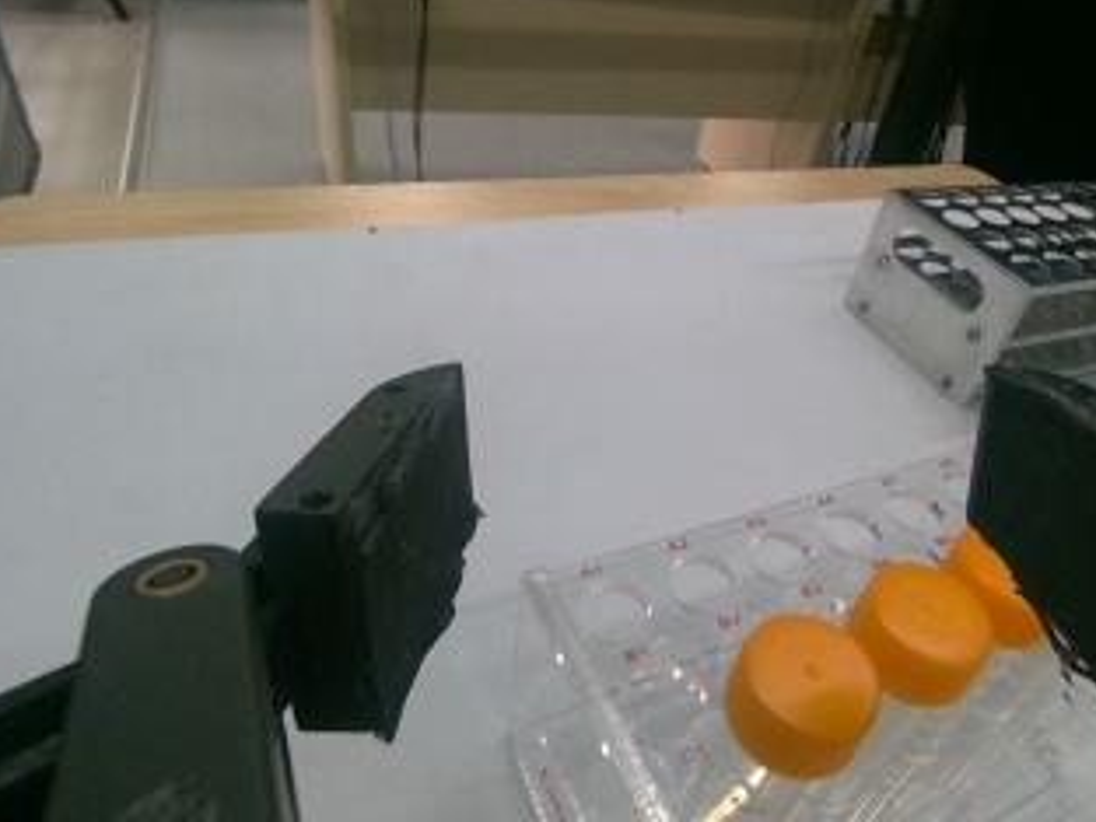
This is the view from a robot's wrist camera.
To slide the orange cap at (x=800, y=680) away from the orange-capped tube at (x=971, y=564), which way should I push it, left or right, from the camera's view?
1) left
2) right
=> 1) left
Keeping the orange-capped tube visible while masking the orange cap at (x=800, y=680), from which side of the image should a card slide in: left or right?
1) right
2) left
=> 2) left
